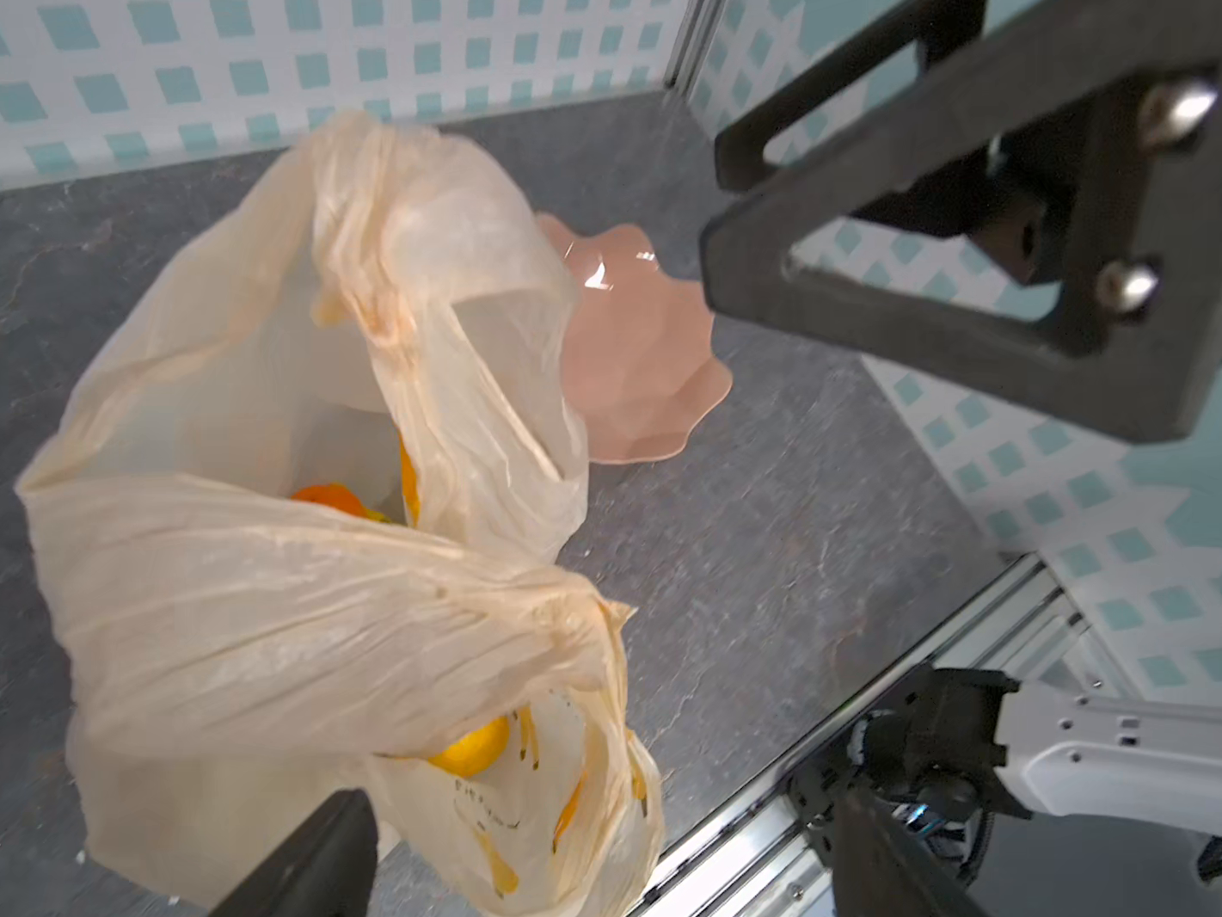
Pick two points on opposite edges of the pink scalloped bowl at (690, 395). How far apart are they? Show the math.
Real span ≈ 23.3 cm
Edges: (623, 224), (659, 460)
Span in pixels = sqrt((659 - 623)^2 + (460 - 224)^2) = 239 px
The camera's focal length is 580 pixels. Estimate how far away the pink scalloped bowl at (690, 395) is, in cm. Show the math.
Distance from the camera = focal length * real span / span in pixels = 580 * 23.3 / 239 = 56.5 cm
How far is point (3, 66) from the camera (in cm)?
45.8
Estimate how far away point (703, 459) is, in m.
0.579
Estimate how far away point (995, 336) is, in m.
0.098
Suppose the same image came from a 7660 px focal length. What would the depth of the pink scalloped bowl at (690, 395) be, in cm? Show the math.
Distance from the camera = focal length * real span / span in pixels = 7660 * 23.3 / 239 = 746.8 cm
